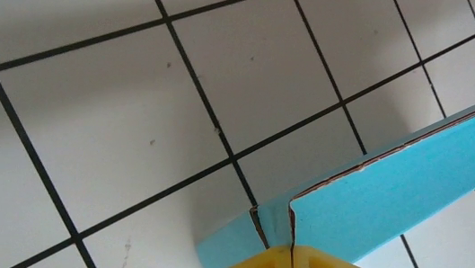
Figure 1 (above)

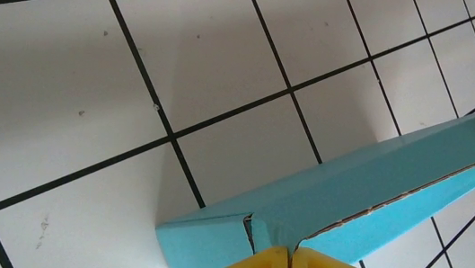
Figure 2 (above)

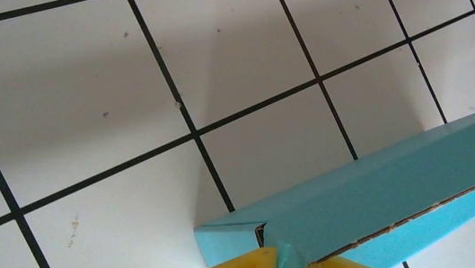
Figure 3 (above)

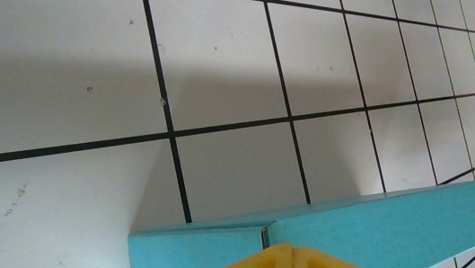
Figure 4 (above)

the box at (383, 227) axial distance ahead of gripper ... 0.036 m
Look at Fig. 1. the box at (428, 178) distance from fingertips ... 0.086 m
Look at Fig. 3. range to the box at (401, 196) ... 0.102 m
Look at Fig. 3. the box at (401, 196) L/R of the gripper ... right
